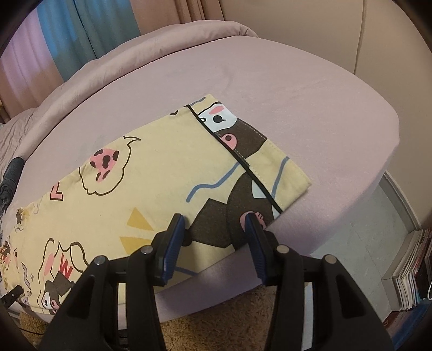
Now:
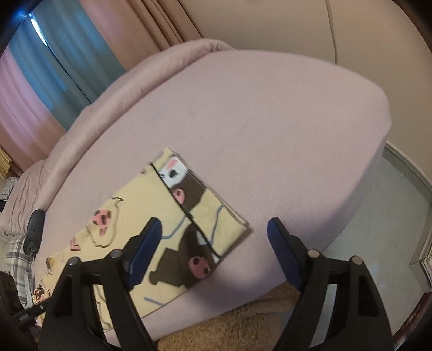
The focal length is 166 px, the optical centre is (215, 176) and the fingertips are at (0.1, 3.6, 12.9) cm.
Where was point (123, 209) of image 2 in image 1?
[138, 151]
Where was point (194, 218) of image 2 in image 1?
[251, 166]
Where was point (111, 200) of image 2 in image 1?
[121, 139]
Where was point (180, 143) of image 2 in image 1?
[218, 96]
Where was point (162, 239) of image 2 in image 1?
[203, 187]
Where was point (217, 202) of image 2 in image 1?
[282, 154]
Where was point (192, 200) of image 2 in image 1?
[247, 147]
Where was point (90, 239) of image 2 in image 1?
[81, 185]
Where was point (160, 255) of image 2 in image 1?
[198, 207]
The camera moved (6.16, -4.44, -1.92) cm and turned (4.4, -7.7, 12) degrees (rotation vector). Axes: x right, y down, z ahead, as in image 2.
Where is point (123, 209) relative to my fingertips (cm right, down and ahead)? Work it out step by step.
Same point in image 1: (138, 151)
Lens distortion: too large to triangulate
Depth ≈ 19.6 cm
Right of the camera ≈ -12.4 cm
Down from the camera ≈ 4.4 cm
Offset = (right, down, depth) − fingertips = (-12.4, 4.4, 19.6) − (0.1, 3.6, 12.9) = (-12.5, 0.8, 6.7) cm
Between the fingers? no
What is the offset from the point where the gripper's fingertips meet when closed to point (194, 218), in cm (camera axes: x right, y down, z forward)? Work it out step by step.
Same point in image 1: (251, 166)
Lens distortion: small
Without the rotation = (251, 166) rotated by (-4.4, 7.7, -12) degrees = (273, 169)
Shift in x = 273 − 194 = 79 px
Pixels from centre = 273 − 215 = 58 px
Depth = (focal length × move right − pixels from centre × move ahead) ÷ shift = (166 × 6.16 − 58 × (-1.92)) ÷ 79 = (1022.56 − (-111.36)) ÷ 79 = 1133.92 ÷ 79 = 14.4 cm
Right of the camera = (x − centre x) × depth ÷ focal length = (194 − 215) × 14.4 ÷ 166 = -1.8 cm
Down from the camera = (y − centre y) × depth ÷ focal length = (218 − 176) × 14.4 ÷ 166 = 3.6 cm
Offset = (right, down, depth) − fingertips = (-1.8, 3.6, 14.4) − (0.1, 3.6, 12.9) = (-1.9, 0.0, 1.5) cm
Between the fingers? maybe
